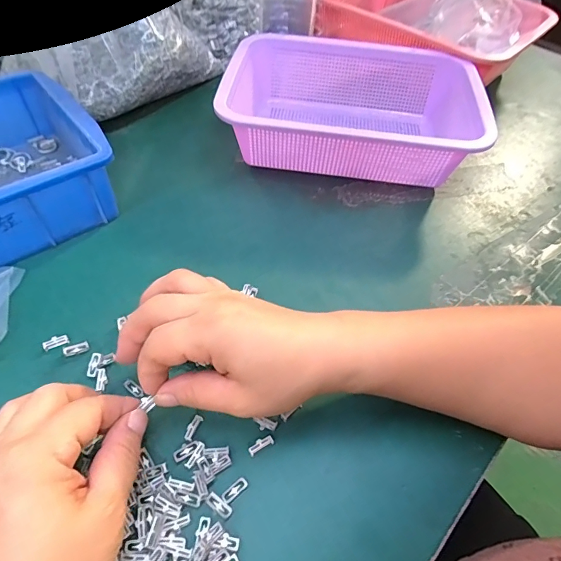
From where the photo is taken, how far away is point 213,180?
1.360 feet

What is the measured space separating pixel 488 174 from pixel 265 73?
0.284 meters

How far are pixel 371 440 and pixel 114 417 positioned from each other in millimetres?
163

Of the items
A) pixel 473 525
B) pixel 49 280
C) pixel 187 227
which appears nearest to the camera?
pixel 49 280

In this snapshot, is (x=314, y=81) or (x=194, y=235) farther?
(x=314, y=81)

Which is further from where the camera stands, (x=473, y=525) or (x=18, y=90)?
(x=473, y=525)

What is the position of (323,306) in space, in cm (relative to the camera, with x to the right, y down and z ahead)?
(3.5, 2.2, 32.9)

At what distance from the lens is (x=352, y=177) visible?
1.385 ft

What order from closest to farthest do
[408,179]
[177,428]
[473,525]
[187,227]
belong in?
[177,428] < [187,227] < [408,179] < [473,525]

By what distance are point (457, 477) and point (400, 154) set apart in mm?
275

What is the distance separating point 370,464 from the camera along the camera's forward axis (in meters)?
0.259

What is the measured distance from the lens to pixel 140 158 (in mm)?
431

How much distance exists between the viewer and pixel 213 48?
54.9 cm

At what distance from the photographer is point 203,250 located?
35.8 centimetres

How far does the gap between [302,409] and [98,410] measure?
5.14 inches

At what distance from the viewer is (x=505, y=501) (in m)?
0.475

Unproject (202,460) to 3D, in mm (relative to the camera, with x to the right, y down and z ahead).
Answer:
(-48, 112, 248)

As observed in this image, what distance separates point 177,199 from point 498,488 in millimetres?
499

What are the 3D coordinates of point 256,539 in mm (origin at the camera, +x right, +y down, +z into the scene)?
(-14, 148, 229)

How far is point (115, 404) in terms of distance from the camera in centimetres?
22.2

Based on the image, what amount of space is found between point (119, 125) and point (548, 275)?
1.549 ft

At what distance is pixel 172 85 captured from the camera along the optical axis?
1.590 feet

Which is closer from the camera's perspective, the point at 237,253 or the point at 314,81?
the point at 237,253
